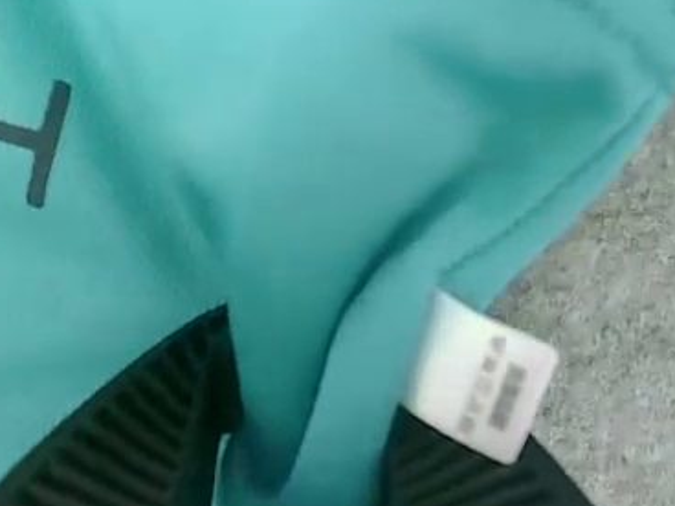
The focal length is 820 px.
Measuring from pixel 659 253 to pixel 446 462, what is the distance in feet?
0.386

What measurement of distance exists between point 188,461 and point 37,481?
0.053ft

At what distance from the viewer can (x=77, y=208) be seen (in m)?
0.142

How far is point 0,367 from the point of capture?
148 mm

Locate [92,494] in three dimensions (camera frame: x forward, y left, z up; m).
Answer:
(0.091, 0.026, -0.025)

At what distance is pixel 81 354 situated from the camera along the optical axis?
14.7 cm

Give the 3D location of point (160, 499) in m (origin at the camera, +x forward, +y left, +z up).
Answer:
(0.091, 0.019, -0.026)

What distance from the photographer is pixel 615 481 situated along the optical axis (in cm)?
21.4

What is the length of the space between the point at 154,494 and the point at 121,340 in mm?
58

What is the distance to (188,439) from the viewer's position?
0.329 feet

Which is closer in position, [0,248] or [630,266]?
[0,248]

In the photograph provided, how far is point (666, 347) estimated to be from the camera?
20.4 centimetres

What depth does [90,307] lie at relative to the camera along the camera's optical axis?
0.478ft

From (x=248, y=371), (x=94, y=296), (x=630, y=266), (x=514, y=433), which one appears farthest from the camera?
(x=630, y=266)

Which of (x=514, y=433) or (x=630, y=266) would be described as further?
(x=630, y=266)

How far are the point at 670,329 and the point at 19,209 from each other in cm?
15.0

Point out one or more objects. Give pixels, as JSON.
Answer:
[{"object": "teal shirt", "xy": [204, 17]}]

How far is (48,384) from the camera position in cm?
14.9
